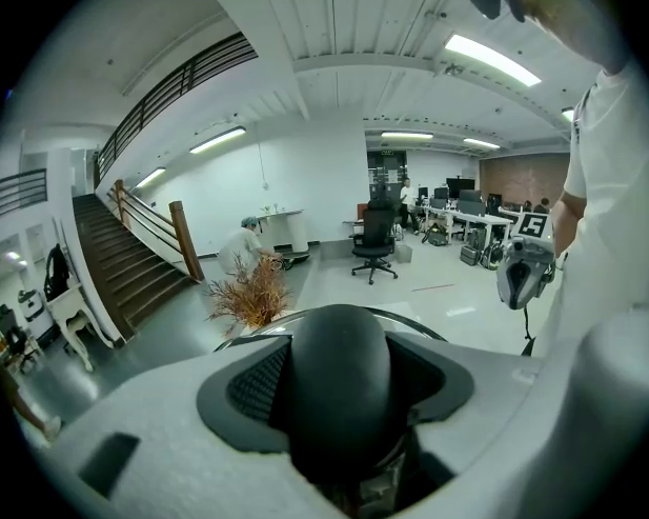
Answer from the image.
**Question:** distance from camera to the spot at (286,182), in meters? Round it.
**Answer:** Close to 2.82 m.

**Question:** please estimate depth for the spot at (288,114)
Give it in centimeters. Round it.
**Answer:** 232 cm.

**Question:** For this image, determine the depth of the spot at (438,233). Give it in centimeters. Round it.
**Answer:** About 302 cm.

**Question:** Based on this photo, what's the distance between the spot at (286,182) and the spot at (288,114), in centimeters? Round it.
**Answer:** The distance is about 134 cm.

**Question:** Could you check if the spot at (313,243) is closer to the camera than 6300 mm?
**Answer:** yes

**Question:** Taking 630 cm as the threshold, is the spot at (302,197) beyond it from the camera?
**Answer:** no

